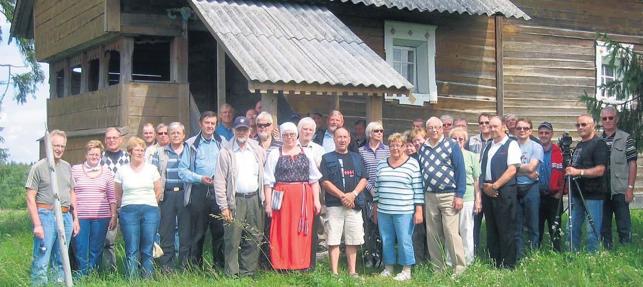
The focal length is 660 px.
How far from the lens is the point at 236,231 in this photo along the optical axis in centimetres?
659

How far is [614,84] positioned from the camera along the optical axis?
8055 millimetres

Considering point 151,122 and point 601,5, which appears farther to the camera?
point 601,5

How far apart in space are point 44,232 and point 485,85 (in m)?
8.42

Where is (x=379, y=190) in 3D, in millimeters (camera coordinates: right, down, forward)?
(612, 498, 7000)

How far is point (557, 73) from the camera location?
42.8 feet

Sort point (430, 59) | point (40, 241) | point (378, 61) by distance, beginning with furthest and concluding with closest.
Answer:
point (430, 59), point (378, 61), point (40, 241)

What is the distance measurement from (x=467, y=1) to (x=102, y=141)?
651 cm

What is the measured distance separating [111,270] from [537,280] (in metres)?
4.41

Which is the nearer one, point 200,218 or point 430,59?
point 200,218

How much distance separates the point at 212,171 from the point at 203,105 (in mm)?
5634

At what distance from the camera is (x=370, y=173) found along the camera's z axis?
291 inches

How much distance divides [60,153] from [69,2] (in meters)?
6.49

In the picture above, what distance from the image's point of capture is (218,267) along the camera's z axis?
7125mm

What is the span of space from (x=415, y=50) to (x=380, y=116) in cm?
353

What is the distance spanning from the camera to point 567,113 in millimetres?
13086

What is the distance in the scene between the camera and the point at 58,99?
1295 centimetres

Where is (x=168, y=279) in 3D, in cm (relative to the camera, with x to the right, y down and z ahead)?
(-147, 130, 635)

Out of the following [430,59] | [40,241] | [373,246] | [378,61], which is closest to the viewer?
[40,241]

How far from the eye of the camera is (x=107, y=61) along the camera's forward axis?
11.3m

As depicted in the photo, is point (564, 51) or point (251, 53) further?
point (564, 51)

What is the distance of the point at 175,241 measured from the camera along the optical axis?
772 centimetres

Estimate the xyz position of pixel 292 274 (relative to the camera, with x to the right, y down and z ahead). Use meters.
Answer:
(-0.29, 1.32, 6.68)
